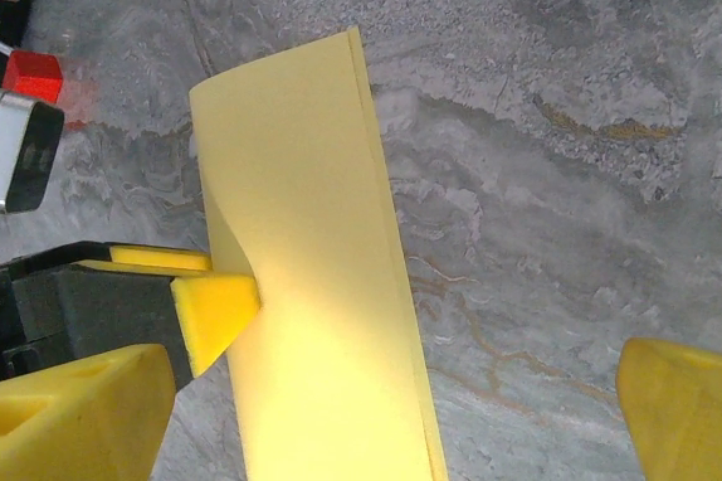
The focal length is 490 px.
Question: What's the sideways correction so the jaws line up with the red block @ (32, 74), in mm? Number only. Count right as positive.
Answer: -278

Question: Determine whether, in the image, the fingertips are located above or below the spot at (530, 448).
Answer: above

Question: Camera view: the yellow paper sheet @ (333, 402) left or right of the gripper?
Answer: left

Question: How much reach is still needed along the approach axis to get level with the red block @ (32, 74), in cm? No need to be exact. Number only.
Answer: 31

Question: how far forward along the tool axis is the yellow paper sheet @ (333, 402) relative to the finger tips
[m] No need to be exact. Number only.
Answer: 0.07

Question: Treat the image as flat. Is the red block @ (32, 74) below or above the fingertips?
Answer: above

